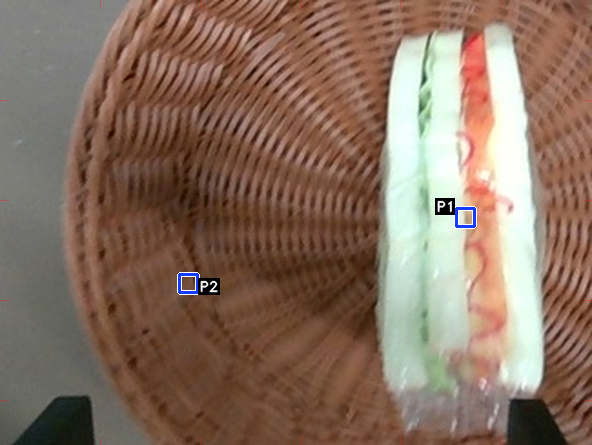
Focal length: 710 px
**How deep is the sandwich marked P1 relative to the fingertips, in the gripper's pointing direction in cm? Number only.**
7.5

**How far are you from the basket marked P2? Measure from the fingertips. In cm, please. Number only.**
17.5

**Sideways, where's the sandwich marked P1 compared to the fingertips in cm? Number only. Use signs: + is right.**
+4.8

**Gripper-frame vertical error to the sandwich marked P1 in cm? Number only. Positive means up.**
+2.9

